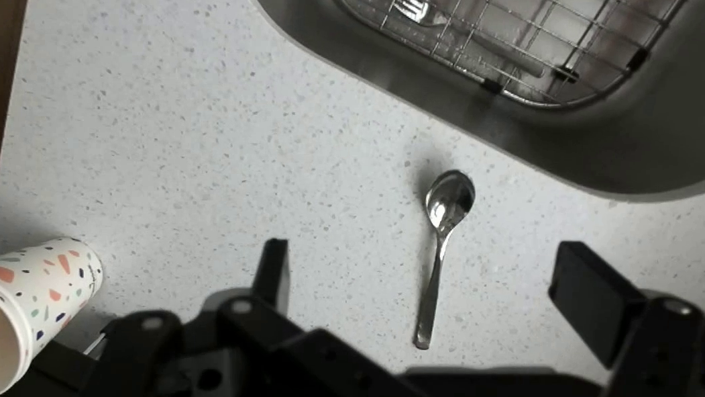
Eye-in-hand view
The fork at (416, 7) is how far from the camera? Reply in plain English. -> The distance between the lens and the fork at (416, 7) is 53.0 cm.
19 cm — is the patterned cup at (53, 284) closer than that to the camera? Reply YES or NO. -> NO.
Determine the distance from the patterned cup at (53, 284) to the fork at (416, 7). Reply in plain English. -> The segment joining the patterned cup at (53, 284) and the fork at (416, 7) has a length of 42.9 cm.
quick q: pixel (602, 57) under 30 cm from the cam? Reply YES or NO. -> NO.
